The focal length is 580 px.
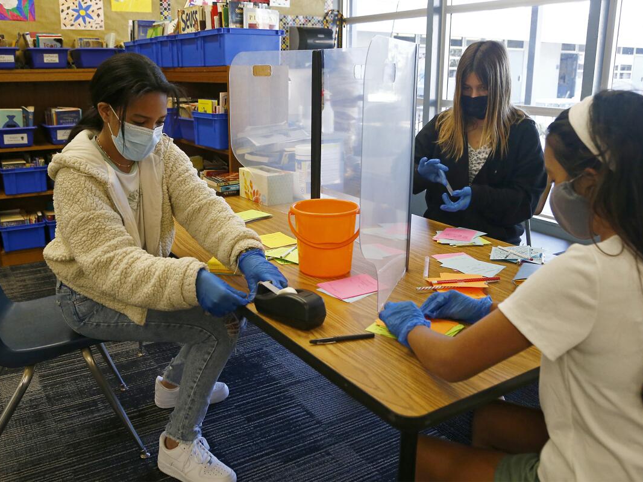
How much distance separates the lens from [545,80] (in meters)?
3.95

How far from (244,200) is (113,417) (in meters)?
1.00

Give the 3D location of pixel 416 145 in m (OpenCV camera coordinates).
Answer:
(0.42, -0.42, 2.53)

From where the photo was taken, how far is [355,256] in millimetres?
1748

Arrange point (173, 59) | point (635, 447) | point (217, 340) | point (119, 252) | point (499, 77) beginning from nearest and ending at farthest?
point (635, 447) → point (119, 252) → point (217, 340) → point (499, 77) → point (173, 59)

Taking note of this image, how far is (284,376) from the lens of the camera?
236cm

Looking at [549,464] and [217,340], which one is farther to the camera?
[217,340]

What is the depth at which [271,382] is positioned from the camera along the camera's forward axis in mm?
2315

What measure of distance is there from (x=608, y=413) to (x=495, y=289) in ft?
1.88

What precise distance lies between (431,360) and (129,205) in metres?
0.99

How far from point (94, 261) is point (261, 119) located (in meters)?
1.49

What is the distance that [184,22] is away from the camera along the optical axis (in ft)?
11.4

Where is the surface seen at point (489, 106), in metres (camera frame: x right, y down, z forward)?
(0.65, -0.52, 2.22)

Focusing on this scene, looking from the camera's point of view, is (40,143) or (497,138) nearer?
(497,138)

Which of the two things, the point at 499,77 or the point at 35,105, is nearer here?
the point at 499,77

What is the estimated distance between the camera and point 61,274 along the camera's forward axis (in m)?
1.59

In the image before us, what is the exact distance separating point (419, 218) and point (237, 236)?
0.88 m

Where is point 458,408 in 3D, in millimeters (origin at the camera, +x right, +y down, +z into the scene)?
(231, 283, 977)

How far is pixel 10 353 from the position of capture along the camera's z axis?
1.59m

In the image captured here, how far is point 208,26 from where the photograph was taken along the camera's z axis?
10.5ft

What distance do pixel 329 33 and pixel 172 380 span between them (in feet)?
12.0

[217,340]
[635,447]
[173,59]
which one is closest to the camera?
[635,447]

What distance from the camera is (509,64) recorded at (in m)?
2.21
